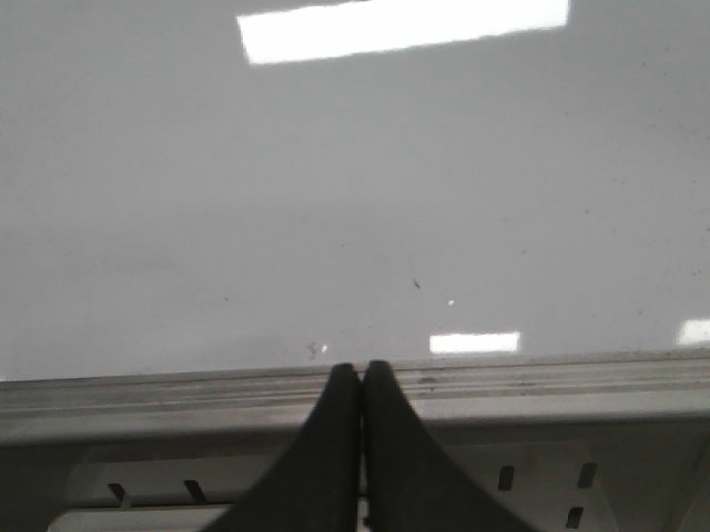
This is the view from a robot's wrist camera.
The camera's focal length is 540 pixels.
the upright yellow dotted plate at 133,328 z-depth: no upright yellow dotted plate visible
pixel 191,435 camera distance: 7 in
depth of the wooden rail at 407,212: not in view
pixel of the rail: 577,388
